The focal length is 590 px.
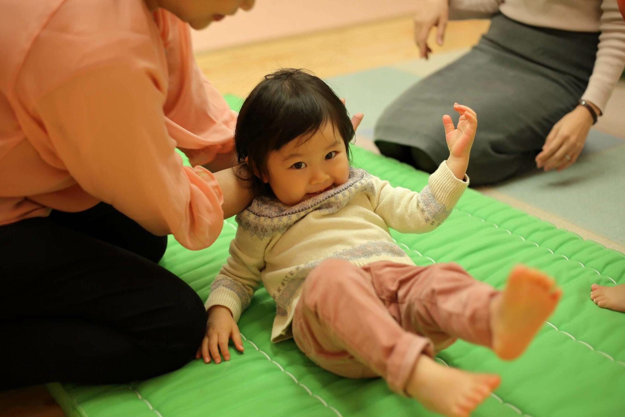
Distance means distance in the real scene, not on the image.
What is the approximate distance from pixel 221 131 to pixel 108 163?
17.2 inches

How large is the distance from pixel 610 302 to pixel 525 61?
3.47 ft

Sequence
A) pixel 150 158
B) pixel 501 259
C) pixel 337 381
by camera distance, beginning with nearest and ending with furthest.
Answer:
pixel 150 158
pixel 337 381
pixel 501 259

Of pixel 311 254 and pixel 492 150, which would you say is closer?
pixel 311 254

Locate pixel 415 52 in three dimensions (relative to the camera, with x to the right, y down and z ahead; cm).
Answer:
(55, -83, 312)

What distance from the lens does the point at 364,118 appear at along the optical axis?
2312mm

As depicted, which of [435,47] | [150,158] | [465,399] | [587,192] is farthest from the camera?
[435,47]

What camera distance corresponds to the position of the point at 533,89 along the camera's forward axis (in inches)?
72.8

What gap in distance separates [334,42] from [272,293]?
2509 mm

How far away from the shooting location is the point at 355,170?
45.2 inches

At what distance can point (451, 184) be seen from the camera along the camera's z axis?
1.07 metres

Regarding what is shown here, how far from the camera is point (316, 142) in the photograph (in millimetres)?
1037

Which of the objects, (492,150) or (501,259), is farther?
(492,150)

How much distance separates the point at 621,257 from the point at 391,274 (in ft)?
2.11

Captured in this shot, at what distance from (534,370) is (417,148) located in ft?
2.98

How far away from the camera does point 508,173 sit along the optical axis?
1812 mm

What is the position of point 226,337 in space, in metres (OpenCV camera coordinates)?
(-0.16, 0.24, 1.08)

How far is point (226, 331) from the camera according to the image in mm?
1090

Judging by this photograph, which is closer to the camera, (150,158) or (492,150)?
(150,158)

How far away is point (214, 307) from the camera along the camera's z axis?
1.12 metres

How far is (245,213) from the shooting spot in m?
1.12

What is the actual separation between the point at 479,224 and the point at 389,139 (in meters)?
0.49

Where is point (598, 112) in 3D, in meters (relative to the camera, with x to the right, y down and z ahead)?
(0.82, -0.28, 1.69)
